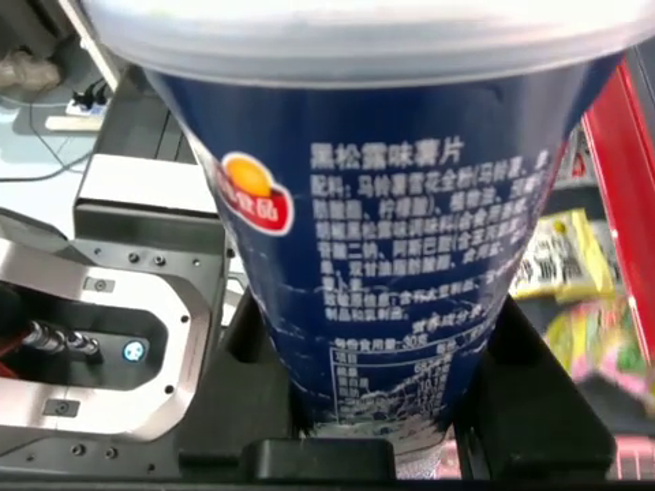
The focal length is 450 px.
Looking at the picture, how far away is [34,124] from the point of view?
1.461m

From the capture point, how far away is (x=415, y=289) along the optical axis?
59mm

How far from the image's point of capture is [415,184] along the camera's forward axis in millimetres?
48

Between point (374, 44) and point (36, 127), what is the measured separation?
1747 millimetres

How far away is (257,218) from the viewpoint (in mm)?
55

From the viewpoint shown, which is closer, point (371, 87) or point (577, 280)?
point (371, 87)

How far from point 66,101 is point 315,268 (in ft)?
5.706

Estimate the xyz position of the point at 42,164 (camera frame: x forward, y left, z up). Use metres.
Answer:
(1.387, 0.884, 0.253)

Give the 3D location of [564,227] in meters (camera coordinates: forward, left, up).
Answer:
(0.670, -0.357, 0.028)

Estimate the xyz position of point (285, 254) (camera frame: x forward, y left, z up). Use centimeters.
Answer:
(5.8, 0.5, -0.1)

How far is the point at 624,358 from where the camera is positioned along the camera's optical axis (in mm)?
457

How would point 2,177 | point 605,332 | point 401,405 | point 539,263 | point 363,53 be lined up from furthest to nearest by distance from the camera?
point 2,177
point 539,263
point 605,332
point 401,405
point 363,53

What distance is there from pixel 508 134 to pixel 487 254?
0.018 meters

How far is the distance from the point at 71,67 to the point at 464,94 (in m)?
1.850

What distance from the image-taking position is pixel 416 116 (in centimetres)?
4.2

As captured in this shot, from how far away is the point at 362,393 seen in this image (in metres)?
0.078

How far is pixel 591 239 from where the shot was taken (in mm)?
666

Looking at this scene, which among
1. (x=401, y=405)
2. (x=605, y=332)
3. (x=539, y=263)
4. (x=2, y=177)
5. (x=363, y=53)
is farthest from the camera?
(x=2, y=177)

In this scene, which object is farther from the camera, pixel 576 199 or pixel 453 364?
pixel 576 199

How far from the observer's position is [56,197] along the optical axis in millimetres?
1333

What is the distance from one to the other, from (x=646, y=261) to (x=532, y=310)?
40.1cm

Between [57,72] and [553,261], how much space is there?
1.642 m

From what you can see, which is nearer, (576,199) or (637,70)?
(637,70)
